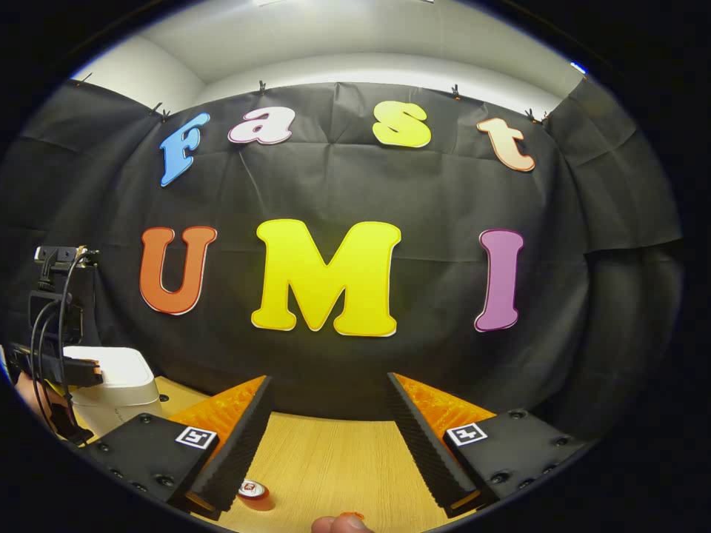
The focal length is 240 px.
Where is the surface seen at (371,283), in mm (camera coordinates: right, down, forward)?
(39, 47, 568)

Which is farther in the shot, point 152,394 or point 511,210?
point 511,210

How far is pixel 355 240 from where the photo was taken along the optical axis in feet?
1.908

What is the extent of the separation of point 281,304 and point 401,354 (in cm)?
33.7

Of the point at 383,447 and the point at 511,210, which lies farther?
the point at 511,210

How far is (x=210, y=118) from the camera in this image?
62.7cm

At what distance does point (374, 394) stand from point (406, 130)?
92.9 cm

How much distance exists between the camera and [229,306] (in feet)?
1.826

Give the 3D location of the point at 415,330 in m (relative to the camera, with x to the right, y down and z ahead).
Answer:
(0.154, 0.179, 0.560)

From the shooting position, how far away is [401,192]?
2.007 ft

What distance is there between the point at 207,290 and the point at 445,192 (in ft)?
2.410

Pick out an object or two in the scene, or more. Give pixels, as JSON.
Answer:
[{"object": "wooden table", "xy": [335, 459]}, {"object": "pop can", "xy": [254, 489]}]

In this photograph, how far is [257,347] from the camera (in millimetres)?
554

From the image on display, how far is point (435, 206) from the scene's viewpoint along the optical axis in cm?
60.5

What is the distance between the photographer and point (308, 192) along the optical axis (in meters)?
0.605

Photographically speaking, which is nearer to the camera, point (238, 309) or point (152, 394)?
point (152, 394)

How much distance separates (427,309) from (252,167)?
668mm

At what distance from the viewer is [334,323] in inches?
21.97
